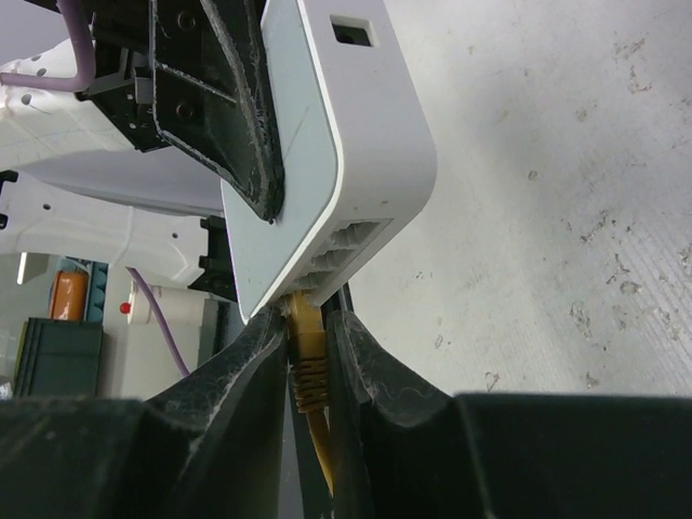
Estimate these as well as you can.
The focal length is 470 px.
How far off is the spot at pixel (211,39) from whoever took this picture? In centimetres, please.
15.3 cm.
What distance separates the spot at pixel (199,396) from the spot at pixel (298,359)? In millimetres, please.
56 mm.
